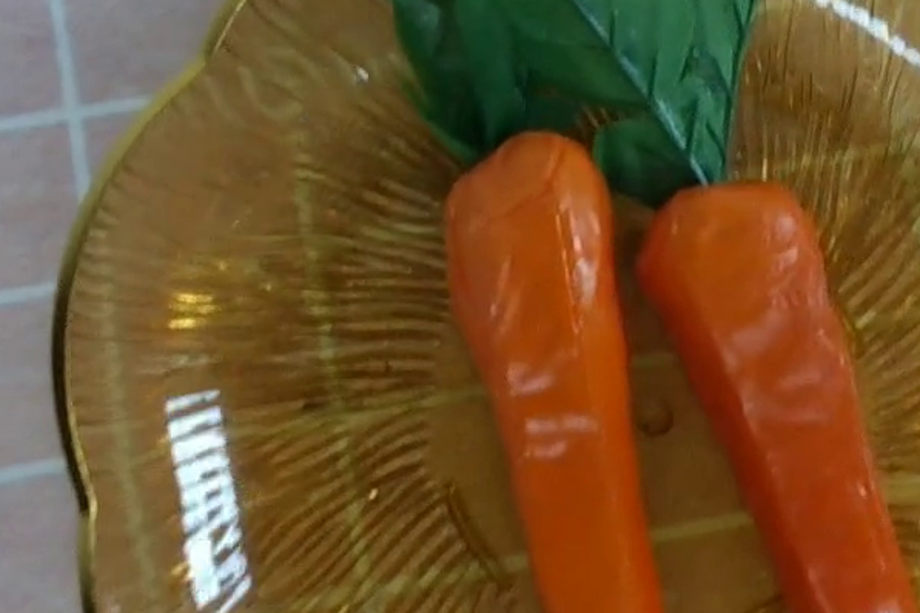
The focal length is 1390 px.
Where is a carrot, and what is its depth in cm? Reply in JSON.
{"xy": [529, 219], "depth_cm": 27.6}
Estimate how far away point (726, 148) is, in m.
0.32
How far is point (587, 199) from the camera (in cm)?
28.1
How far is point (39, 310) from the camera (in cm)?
31.4
